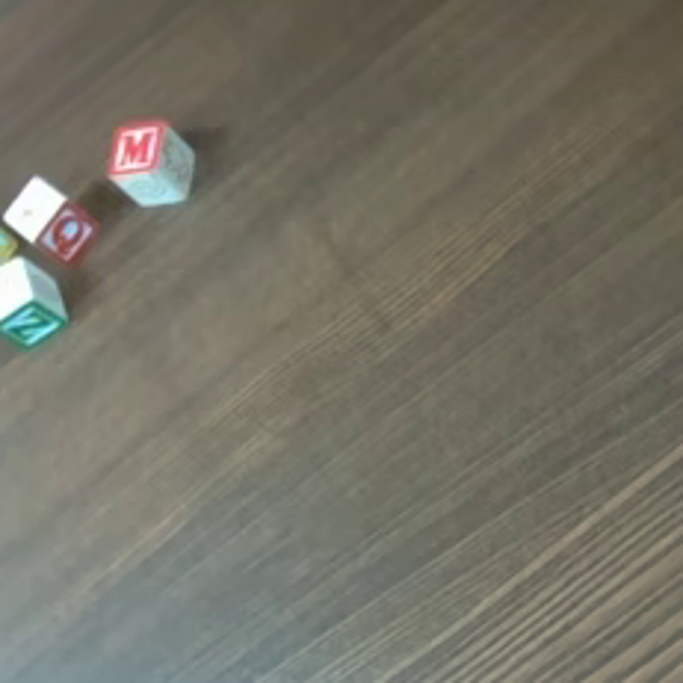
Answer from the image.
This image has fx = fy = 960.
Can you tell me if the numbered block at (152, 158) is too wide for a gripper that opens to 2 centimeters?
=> yes
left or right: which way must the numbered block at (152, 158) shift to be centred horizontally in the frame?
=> right
